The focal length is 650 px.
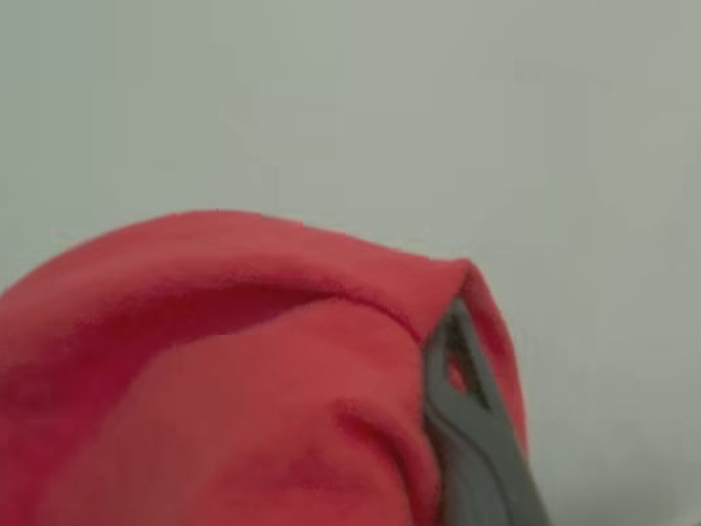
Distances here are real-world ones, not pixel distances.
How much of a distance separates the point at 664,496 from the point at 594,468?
0.154m

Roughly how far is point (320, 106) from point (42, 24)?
0.170m

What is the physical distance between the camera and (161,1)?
0.397 m

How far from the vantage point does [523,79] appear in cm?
50.7

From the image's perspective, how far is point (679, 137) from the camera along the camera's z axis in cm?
59.3

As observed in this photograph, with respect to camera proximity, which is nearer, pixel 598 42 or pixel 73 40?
pixel 73 40

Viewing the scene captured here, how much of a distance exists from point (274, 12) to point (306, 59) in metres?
0.035

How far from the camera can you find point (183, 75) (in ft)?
1.357

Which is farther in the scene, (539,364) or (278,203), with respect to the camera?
(539,364)

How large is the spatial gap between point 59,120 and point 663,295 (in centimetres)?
57.5

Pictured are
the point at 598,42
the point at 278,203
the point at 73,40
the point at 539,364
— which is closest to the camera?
the point at 73,40

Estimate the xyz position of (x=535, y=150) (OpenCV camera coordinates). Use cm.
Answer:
(15.7, -9.6, 53.3)

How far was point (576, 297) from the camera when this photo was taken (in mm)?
599

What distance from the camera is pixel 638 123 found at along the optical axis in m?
0.567

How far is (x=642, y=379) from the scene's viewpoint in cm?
67.5

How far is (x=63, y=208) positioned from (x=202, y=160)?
0.285 ft

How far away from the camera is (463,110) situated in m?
0.494

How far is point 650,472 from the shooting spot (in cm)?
72.8

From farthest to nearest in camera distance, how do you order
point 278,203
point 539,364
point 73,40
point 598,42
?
point 539,364 → point 598,42 → point 278,203 → point 73,40

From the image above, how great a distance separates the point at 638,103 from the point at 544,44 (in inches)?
4.82

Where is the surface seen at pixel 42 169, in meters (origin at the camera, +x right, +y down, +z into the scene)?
(-0.179, -0.055, 0.398)

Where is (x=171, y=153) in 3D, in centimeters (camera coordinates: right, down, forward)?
(-11.2, -7.0, 42.3)
